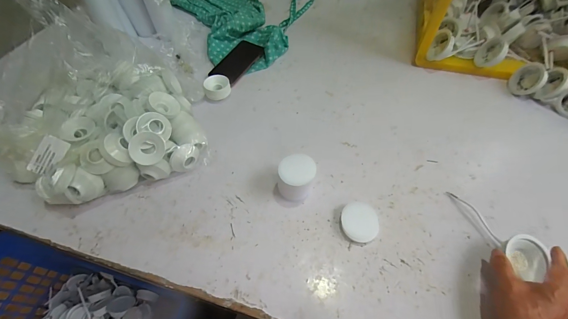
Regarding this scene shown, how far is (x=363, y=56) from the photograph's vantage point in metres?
0.72

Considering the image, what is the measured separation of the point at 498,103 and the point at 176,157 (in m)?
0.72

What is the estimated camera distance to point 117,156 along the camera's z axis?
17.68 inches

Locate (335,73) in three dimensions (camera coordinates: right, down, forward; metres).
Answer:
(0.130, -0.218, 0.680)

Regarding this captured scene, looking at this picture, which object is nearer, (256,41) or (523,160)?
(523,160)

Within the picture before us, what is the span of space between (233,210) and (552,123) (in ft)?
2.31

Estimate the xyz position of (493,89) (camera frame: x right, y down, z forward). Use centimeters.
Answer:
(50.8, -16.9, 65.0)

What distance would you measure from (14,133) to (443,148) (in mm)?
777

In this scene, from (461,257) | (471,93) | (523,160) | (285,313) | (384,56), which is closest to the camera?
(285,313)

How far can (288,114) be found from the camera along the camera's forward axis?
602 millimetres

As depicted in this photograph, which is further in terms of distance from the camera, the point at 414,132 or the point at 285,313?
the point at 414,132

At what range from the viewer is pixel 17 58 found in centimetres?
48.4

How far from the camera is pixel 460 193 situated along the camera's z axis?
1.586ft

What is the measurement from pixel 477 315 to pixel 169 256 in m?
0.46

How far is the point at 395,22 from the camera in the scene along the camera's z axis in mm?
816

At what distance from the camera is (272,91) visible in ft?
2.12

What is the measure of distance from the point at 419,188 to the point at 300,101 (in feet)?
1.03

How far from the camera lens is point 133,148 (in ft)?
1.47

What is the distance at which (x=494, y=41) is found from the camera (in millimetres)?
640

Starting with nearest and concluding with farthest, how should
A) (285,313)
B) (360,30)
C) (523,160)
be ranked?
(285,313) → (523,160) → (360,30)

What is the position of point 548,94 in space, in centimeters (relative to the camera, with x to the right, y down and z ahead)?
(60.1, -14.8, 61.0)

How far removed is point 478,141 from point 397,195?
0.759 ft

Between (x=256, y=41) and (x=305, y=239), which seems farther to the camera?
(x=256, y=41)
